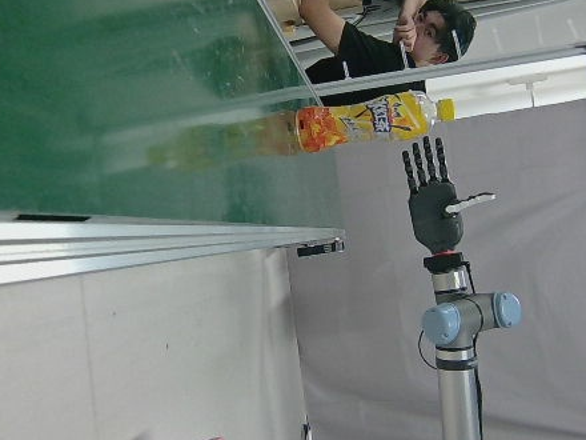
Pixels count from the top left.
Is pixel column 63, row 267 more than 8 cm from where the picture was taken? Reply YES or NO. YES
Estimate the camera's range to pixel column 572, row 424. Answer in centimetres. 164.4
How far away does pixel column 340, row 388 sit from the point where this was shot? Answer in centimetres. 175.3
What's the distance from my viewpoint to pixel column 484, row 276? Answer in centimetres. 169.6
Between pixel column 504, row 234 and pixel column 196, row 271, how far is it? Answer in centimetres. 102.5
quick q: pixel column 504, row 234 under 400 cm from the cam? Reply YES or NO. YES
